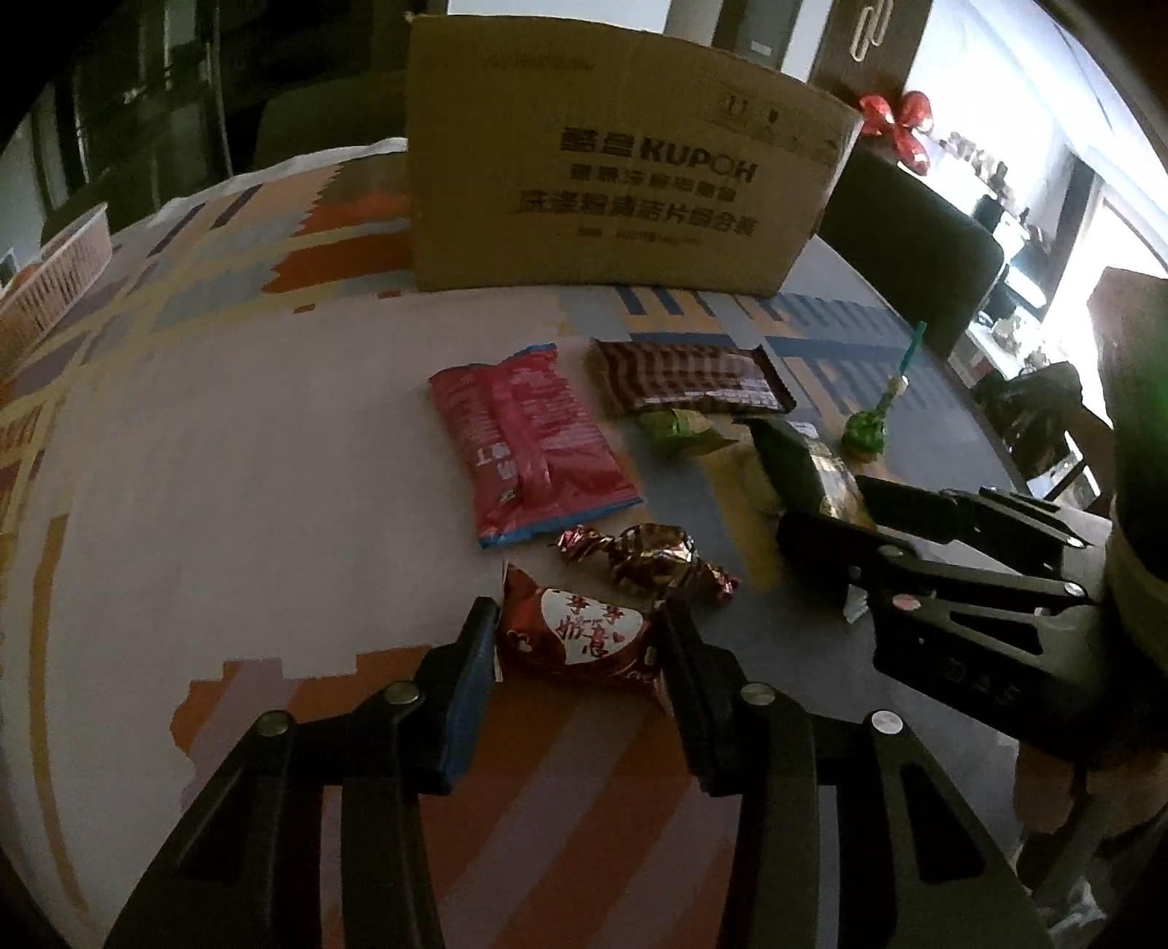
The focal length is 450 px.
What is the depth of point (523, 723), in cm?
11.7
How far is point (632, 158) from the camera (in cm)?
16.7
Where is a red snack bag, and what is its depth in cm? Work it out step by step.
Position in the image: (541, 466)
Edges: (464, 462), (592, 421)
Apparent size = √((592 - 464)² + (462 - 421)²) = 134 px
Actual size ≈ 4.8 cm
Depth = focal length × actual size / apparent size = 450 × 4.8 / 134 = 16.1 cm
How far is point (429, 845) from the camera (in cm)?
9.2
